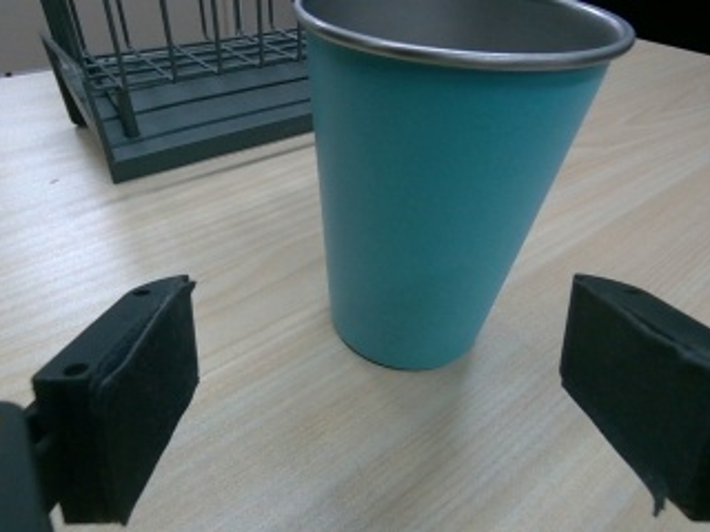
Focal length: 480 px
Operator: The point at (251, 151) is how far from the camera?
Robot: Approximately 30.7 centimetres.
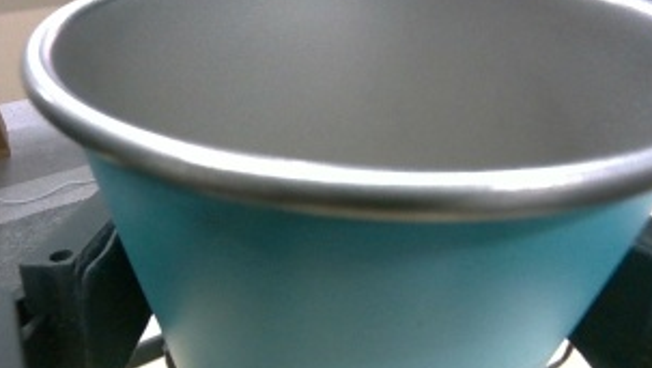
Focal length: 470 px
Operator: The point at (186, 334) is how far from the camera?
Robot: Approximately 6.3 centimetres.
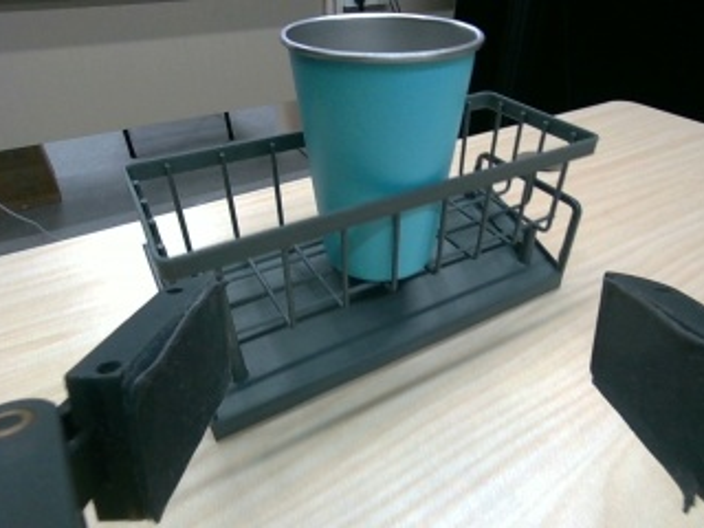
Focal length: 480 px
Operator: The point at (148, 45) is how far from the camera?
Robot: Approximately 139.8 centimetres.
